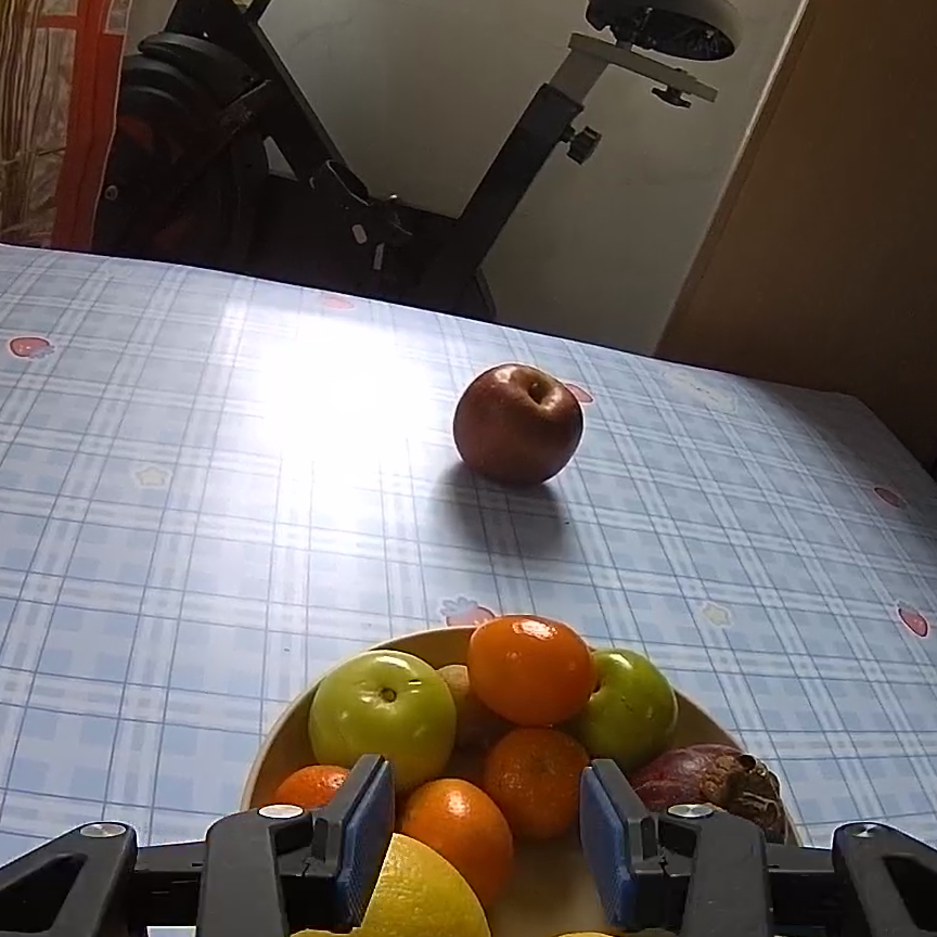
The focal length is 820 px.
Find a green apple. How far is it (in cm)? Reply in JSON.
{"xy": [382, 703], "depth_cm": 24.6}
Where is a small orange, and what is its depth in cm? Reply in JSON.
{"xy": [533, 669], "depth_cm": 26.4}
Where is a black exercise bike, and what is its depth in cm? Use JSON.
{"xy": [189, 189], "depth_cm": 109.6}
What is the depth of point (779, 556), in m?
0.466
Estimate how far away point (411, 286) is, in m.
1.129
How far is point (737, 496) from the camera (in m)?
0.503
